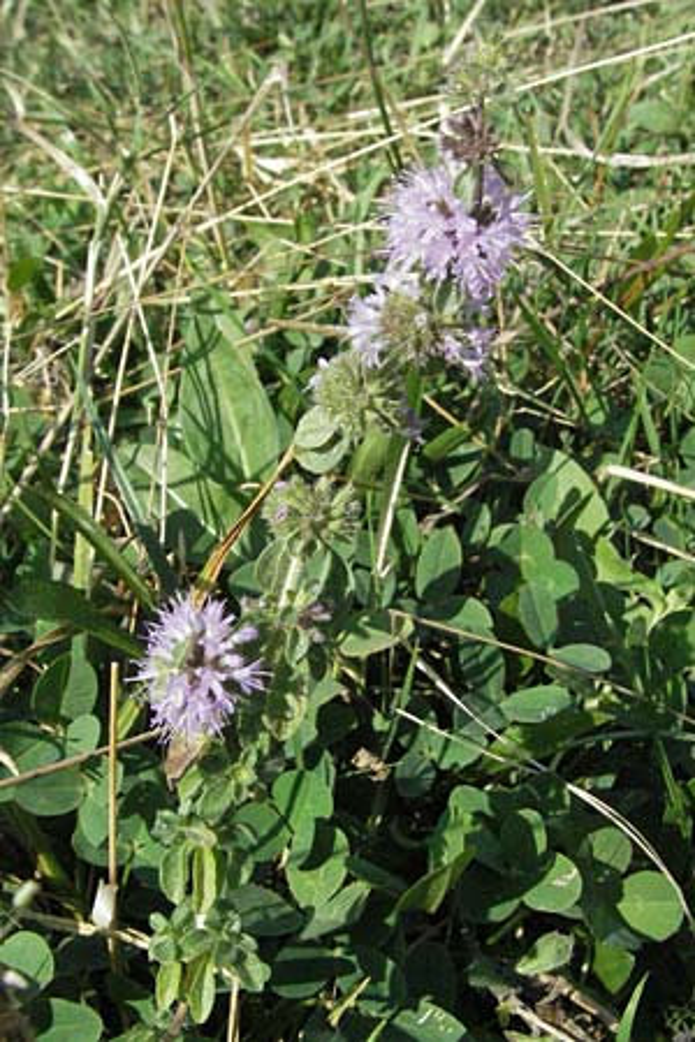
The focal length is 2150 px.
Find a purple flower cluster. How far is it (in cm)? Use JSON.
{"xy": [439, 262], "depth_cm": 31.4}
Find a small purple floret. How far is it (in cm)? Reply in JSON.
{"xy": [195, 668], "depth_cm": 31.3}
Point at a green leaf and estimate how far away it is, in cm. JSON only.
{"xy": [225, 406], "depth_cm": 41.4}
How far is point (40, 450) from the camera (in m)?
0.418
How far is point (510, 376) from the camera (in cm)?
42.8
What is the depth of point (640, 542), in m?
0.404
